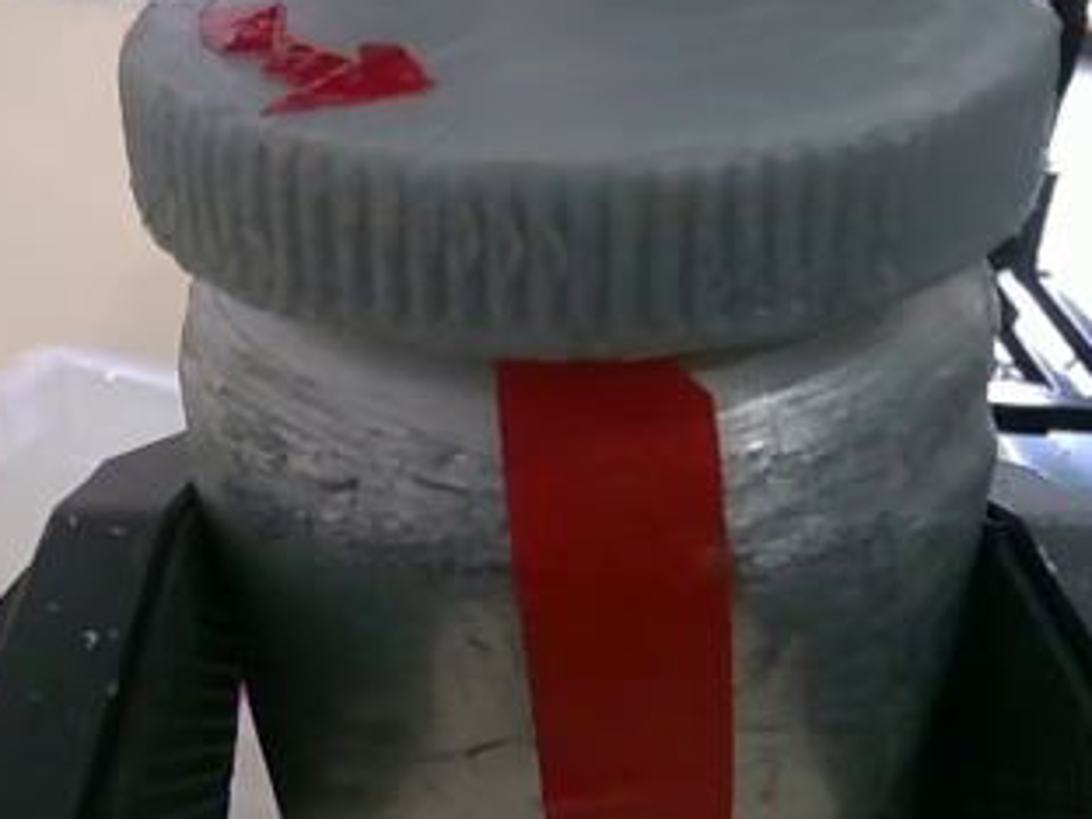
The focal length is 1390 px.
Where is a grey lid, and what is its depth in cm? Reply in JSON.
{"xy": [715, 117], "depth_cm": 6.1}
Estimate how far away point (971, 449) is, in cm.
7.2
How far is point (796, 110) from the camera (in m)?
0.062
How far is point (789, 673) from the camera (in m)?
0.068
